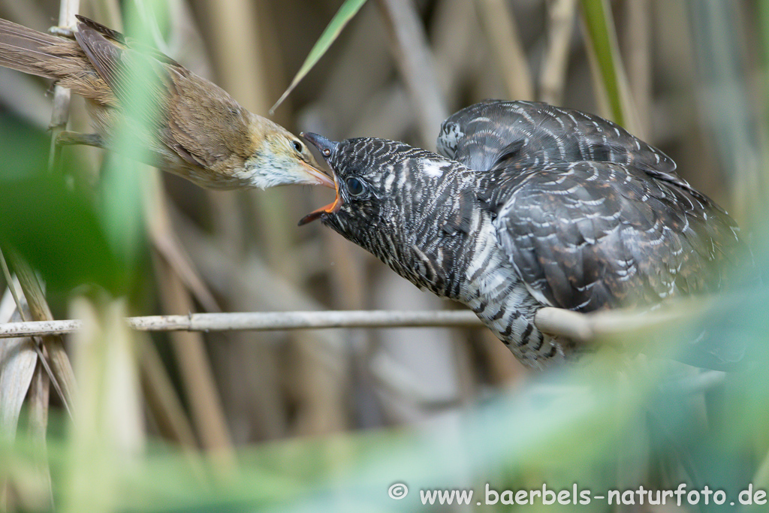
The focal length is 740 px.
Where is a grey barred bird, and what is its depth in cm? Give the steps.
Position in the image: (532, 218)
Edge pixels: (338, 188), (737, 249)
Apparent span = sqrt((737 - 338)^2 + (249 - 188)^2) = 404 px
Physical span: about 13.5 cm
Depth = focal length * physical span / apparent span = 740 * 13.5 / 404 = 24.7 cm
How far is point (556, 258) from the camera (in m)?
0.23
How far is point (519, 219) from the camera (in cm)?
23.6
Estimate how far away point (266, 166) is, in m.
0.27
